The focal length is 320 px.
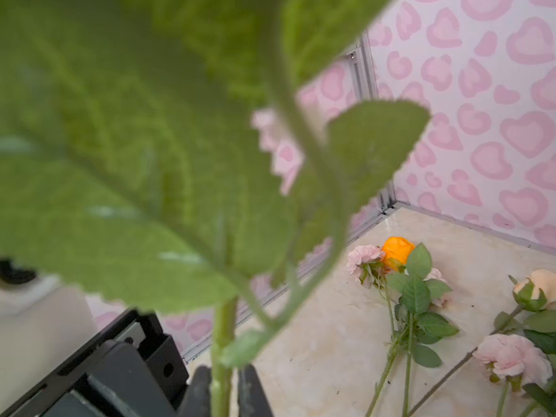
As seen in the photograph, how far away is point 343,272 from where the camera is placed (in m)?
0.724

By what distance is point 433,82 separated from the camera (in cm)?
67.0

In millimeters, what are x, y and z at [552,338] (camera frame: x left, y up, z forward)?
(-354, -159, 490)

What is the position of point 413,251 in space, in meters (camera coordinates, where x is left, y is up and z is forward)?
(-0.237, -0.071, 0.625)

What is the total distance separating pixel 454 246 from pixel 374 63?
40.0 cm

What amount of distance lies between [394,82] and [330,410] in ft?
2.005

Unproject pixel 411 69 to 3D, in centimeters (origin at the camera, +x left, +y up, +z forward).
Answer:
(-26.2, 26.3, 68.9)

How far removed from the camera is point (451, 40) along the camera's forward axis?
1.996 ft

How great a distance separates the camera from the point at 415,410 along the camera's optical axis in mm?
471

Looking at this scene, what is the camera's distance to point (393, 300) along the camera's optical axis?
63.2 centimetres

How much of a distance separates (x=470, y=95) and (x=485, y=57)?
0.067m

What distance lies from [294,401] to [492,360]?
0.274 m

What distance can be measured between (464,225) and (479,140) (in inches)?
7.07

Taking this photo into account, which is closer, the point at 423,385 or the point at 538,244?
the point at 423,385

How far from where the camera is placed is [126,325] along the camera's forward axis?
0.503 ft

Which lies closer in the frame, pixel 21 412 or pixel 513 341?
pixel 21 412

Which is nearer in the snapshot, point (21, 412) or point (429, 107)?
point (21, 412)

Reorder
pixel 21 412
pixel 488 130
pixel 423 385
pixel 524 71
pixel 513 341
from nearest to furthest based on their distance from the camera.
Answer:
pixel 21 412, pixel 513 341, pixel 423 385, pixel 524 71, pixel 488 130

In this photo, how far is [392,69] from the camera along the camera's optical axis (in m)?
0.724

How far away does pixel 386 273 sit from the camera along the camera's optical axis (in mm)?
659

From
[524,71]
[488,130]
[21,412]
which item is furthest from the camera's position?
[488,130]

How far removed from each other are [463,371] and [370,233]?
34.7 centimetres

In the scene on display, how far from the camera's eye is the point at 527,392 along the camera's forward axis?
419mm
